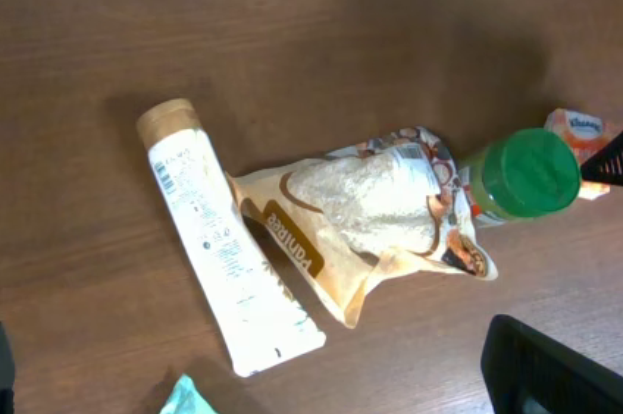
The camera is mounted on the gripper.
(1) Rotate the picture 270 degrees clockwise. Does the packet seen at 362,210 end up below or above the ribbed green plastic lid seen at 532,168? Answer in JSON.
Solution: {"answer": "below"}
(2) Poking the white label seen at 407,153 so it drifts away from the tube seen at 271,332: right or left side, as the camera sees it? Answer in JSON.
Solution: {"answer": "left"}
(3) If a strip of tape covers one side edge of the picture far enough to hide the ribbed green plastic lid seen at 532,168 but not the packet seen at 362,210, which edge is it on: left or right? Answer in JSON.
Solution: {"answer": "right"}
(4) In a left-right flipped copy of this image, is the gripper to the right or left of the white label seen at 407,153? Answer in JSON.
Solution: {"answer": "right"}
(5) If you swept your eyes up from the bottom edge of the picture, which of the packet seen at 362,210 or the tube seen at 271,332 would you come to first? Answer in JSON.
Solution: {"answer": "the tube"}
